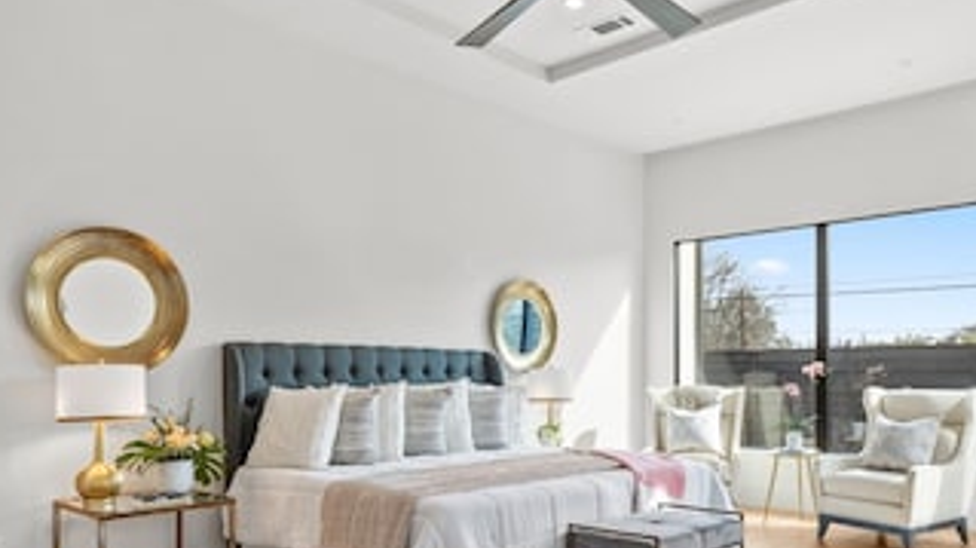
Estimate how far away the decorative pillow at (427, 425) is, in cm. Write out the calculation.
Opposite edges: (427, 384), (426, 456)
Real span: about 41.2 cm
Span in the image = sqrt((427 - 426)^2 + (456 - 384)^2) = 72 px
Focal length: about 830 px
Depth = focal length * real span / span in the image = 830 * 41.2 / 72 = 474.9 cm
